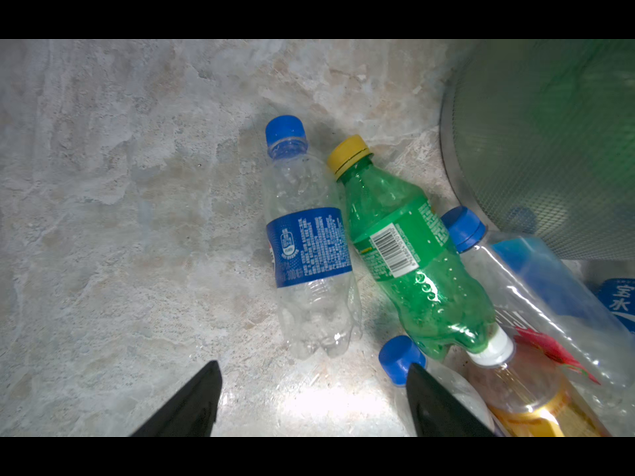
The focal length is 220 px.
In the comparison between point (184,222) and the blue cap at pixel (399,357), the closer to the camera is the blue cap at pixel (399,357).
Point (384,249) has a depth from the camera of 14.7 centimetres.
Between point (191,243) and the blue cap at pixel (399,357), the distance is 18.2 centimetres.
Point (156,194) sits 18.5 centimetres from the camera.
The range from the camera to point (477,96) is 16.8 centimetres.
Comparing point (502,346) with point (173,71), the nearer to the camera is point (502,346).
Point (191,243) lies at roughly 18.5 centimetres from the camera.
